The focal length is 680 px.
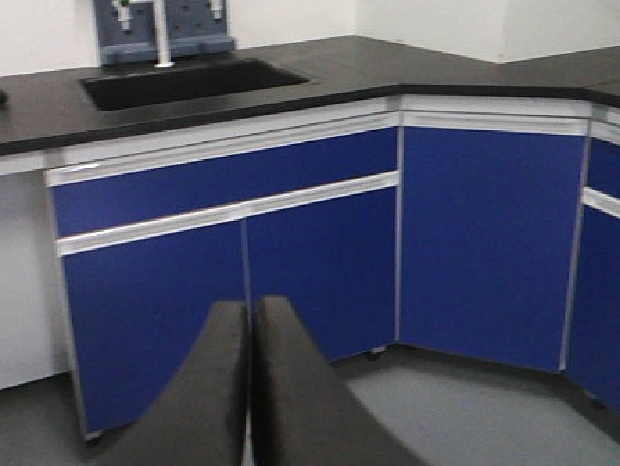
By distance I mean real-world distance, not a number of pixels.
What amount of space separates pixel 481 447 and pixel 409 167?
643mm

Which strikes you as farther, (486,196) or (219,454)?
(486,196)

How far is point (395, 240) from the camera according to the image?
1709mm

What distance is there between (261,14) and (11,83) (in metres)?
0.748

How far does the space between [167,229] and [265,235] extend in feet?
0.758

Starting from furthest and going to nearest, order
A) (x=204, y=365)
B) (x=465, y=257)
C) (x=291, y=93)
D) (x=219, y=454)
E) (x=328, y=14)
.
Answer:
(x=328, y=14) > (x=465, y=257) > (x=291, y=93) > (x=204, y=365) > (x=219, y=454)

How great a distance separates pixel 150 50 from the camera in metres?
1.824

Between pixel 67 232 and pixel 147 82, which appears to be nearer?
pixel 67 232

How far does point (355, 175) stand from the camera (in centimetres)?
157.9

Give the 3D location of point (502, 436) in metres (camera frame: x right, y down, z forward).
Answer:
(0.430, 0.454, 1.648)

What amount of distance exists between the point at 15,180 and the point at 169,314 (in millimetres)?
483

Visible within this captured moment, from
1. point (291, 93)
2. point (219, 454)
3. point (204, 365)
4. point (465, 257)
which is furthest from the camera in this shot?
point (465, 257)

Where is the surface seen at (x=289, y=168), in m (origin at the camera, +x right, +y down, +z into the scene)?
(-0.045, -0.142, 1.497)

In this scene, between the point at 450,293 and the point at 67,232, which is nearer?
the point at 67,232

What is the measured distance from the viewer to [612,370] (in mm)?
1583

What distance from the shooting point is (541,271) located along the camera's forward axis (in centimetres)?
160.9

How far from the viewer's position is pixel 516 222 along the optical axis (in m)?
1.572

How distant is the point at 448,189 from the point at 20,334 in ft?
3.644

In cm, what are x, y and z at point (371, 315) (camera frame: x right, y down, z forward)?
(15.2, 20.6, 177.3)

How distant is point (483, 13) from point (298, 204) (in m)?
0.648

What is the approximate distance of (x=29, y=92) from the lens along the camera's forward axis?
1.600 m

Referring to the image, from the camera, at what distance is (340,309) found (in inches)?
67.57

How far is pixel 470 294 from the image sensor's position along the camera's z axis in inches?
67.58
